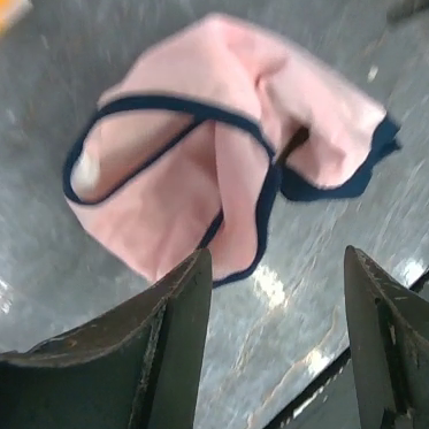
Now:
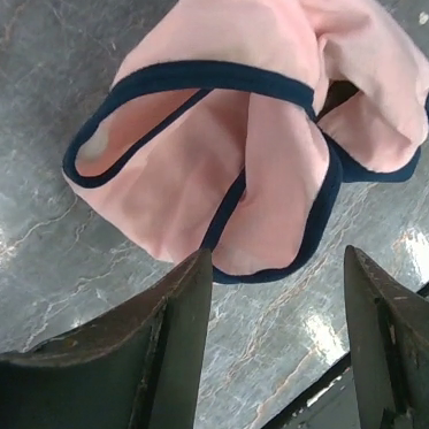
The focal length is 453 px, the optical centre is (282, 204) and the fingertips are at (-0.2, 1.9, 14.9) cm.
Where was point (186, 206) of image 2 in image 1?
[177, 239]
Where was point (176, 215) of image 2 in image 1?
[169, 246]
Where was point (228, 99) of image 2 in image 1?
[200, 144]
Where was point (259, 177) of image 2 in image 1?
[232, 207]
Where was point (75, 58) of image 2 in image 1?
[83, 123]
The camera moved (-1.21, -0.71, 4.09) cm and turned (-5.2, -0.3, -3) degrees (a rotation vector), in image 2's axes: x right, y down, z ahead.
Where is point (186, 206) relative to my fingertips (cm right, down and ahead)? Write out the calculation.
In image 1: (177, 239)
Lens distortion: small
Without the rotation = (177, 239) rotated by (5.2, 0.3, 3) degrees = (179, 192)
Shift in y = 192 − 206 = -14 px
Pixels from centre = 192 − 204 = -12 px
Depth = (focal length × move down − pixels from centre × move ahead) / shift = (453 × (-0.71) − (-12) × 4.09) / (-14) = (-321.63 − (-49.08)) / (-14) = -272.55 / (-14) = 19.5 cm
Right of the camera = (x − centre x) × depth / focal length = (186 − 282) × 19.5 / 453 = -4.1 cm
Down from the camera = (y − centre y) × depth / focal length = (206 − 204) × 19.5 / 453 = 0.1 cm
From the fingertips = (right, down, depth) − fingertips = (-4.1, 0.1, 19.5) − (-0.2, 1.9, 14.9) = (-3.9, -1.8, 4.6) cm
Between the fingers? no
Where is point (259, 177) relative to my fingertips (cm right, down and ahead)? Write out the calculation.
In image 1: (232, 207)
Lens distortion: small
Without the rotation = (232, 207) rotated by (5.2, 0.3, 3) degrees = (235, 163)
Shift in x = 235 − 259 = -24 px
Pixels from centre = 235 − 282 = -47 px
Depth = (focal length × move right − pixels from centre × move ahead) / shift = (453 × (-1.21) − (-47) × 4.09) / (-24) = (-548.13 − (-192.23)) / (-24) = -355.9 / (-24) = 14.8 cm
Right of the camera = (x − centre x) × depth / focal length = (259 − 282) × 14.8 / 453 = -0.8 cm
Down from the camera = (y − centre y) × depth / focal length = (177 − 204) × 14.8 / 453 = -0.9 cm
From the fingertips = (right, down, depth) − fingertips = (-0.8, -0.9, 14.8) − (-0.2, 1.9, 14.9) = (-0.6, -2.8, -0.1) cm
Between the fingers? no
